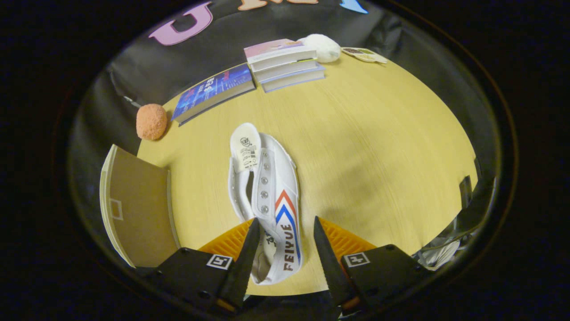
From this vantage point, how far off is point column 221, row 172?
Looks like 9.8 inches.
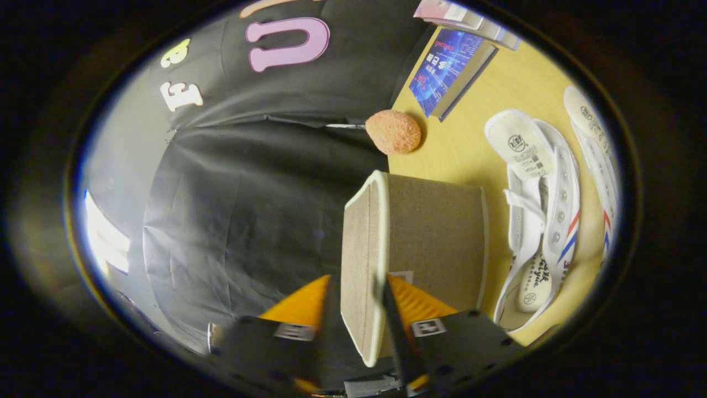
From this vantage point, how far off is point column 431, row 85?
Looks like 10.7 inches.
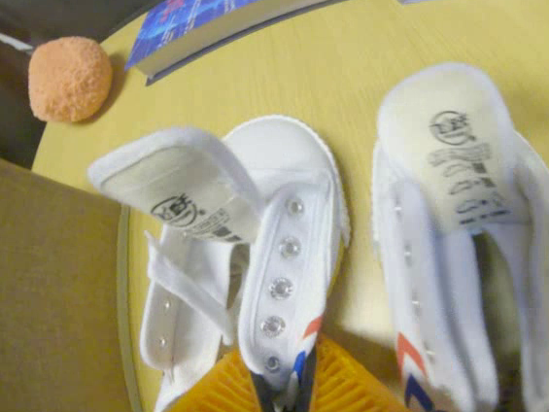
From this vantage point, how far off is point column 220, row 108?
Looks like 9.8 inches.
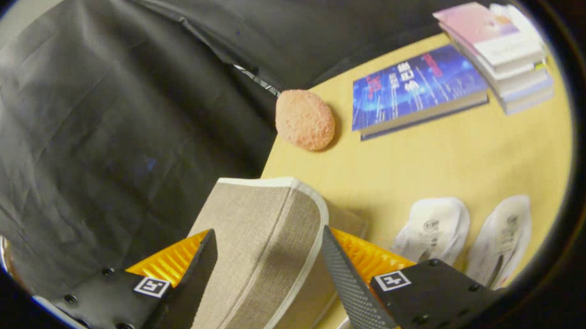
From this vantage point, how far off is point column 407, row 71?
Looks like 13.2 inches.
